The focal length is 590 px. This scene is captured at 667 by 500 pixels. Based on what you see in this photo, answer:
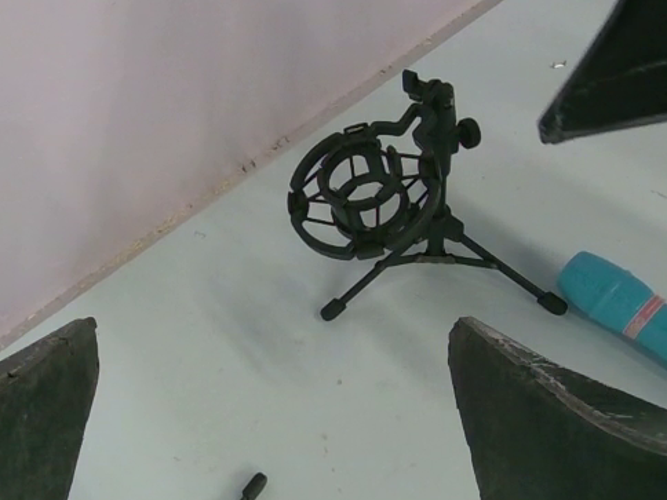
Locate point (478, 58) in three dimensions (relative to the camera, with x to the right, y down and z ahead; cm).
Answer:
(16.7, -22.3, 70.9)

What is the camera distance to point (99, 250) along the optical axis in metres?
0.592

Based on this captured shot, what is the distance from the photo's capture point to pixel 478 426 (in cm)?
12.9

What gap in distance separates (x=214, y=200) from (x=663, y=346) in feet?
1.408

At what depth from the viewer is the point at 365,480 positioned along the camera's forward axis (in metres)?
0.438

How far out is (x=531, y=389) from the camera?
0.339ft

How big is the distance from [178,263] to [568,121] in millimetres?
396

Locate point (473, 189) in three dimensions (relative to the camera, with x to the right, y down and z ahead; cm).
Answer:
(13.4, -5.9, 59.1)

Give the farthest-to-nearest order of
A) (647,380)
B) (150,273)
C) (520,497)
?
(150,273) → (647,380) → (520,497)

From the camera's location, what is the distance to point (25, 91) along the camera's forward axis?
1.488ft

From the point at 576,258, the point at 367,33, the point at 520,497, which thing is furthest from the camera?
the point at 367,33

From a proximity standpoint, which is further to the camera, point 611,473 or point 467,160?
point 467,160

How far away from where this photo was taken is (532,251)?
0.540m

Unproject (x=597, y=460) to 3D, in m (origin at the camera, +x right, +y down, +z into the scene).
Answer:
(0.036, 0.029, 0.083)

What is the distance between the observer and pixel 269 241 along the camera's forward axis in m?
0.585

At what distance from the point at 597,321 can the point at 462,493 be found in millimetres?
171

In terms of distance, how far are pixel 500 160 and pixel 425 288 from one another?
169 millimetres

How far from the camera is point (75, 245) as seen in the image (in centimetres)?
56.9

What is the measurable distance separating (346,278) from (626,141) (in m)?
0.309

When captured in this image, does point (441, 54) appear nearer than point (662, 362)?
No

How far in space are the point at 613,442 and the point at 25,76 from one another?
1.606 feet

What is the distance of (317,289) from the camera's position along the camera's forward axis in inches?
21.41

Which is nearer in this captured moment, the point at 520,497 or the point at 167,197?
the point at 520,497
